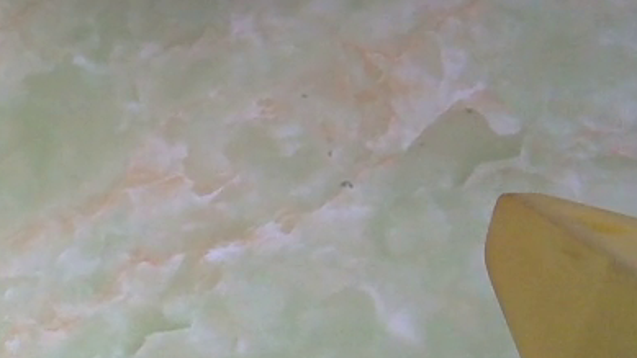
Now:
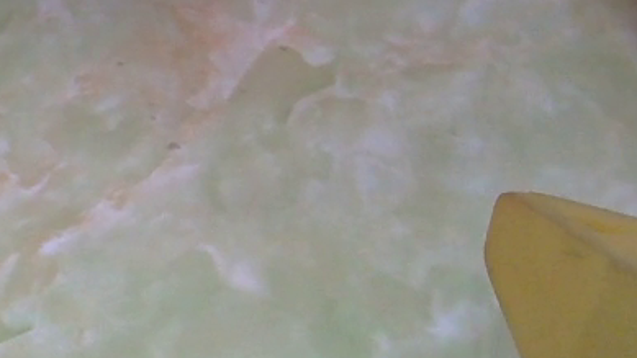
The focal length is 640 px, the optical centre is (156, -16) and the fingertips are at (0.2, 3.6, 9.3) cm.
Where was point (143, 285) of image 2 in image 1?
[300, 310]
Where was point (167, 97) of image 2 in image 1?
[347, 136]
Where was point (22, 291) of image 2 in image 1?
[184, 290]
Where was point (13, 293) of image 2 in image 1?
[176, 289]
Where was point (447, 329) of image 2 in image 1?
out of view
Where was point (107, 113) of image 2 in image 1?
[285, 140]
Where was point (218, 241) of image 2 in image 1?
[380, 284]
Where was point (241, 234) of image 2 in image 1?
[403, 283]
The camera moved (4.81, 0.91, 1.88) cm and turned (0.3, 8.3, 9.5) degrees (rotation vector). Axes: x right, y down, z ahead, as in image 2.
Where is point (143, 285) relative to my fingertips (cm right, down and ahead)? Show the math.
Same point in image 1: (300, 310)
Lens distortion: small
With the camera's turn undone = (300, 310) rotated by (-0.3, -8.3, -9.5) degrees = (256, 285)
Parallax in x = 256 - 143 = 113 px
Pixels from centre = 256 - 156 = 100 px
Depth = (focal length * move right - pixels from centre * move ahead) / parallax = (640 * 4.81 - 100 * 1.88) / 113 = (3078.4 - 188) / 113 = 2890.4 / 113 = 25.6 cm
Right of the camera = (x - centre x) * depth / focal length = (143 - 156) * 25.6 / 640 = -0.5 cm
Down from the camera = (y - centre y) * depth / focal length = (285 - (-16)) * 25.6 / 640 = 12.0 cm
From the fingertips = (right, down, depth) - fingertips = (-0.5, 12.0, 25.6) - (0.2, 3.6, 9.3) = (-0.7, 8.4, 16.3) cm
Would closing now pinch that exact spot? no
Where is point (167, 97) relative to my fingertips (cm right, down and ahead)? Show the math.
Same point in image 1: (347, 136)
Lens distortion: small
With the camera's turn undone = (347, 136) rotated by (-0.3, -8.3, -9.5) degrees = (272, 109)
Parallax in x = 272 - 167 = 105 px
Pixels from centre = 272 - 156 = 116 px
Depth = (focal length * move right - pixels from centre * move ahead) / parallax = (640 * 4.81 - 116 * 1.88) / 105 = (3078.4 - 218.08) / 105 = 2860.32 / 105 = 27.2 cm
Right of the camera = (x - centre x) * depth / focal length = (167 - 156) * 27.2 / 640 = 0.5 cm
Down from the camera = (y - centre y) * depth / focal length = (97 - (-16)) * 27.2 / 640 = 4.8 cm
From the fingertips = (right, down, depth) - fingertips = (0.5, 4.8, 27.2) - (0.2, 3.6, 9.3) = (0.3, 1.2, 17.9) cm
Would closing now pinch that exact spot? no
